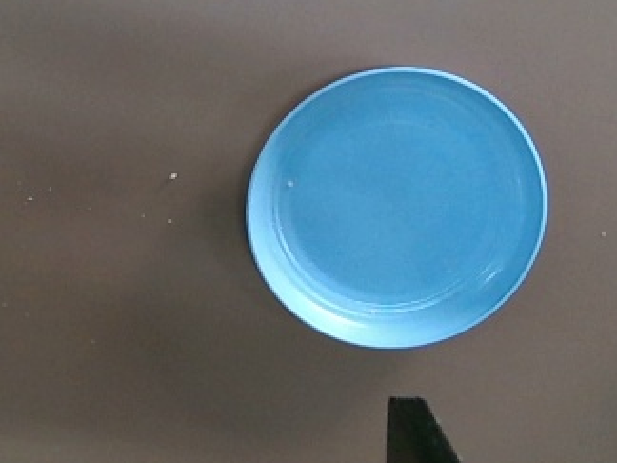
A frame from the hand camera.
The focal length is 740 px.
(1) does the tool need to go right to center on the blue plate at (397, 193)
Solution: Yep.
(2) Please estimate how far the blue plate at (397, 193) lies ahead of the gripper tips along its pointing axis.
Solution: Looks like 34.3 centimetres.
